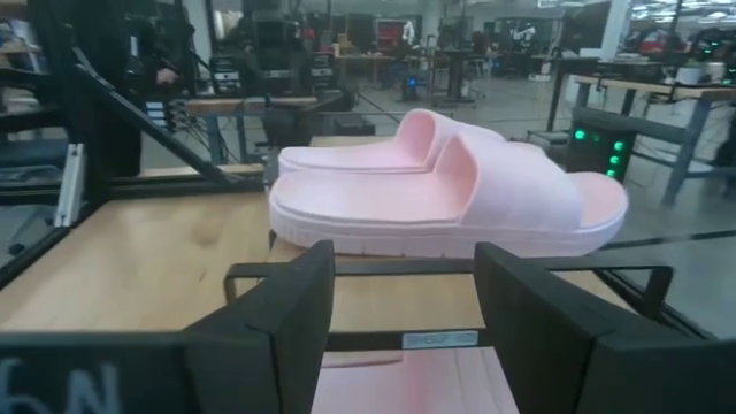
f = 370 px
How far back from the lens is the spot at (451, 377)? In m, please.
0.297m.
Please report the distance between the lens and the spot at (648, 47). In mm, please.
3383mm.
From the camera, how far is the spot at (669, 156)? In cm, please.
309.8cm.
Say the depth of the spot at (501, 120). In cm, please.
425.8cm.
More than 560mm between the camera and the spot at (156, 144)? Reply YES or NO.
YES.
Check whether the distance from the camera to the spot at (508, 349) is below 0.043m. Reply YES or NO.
NO.
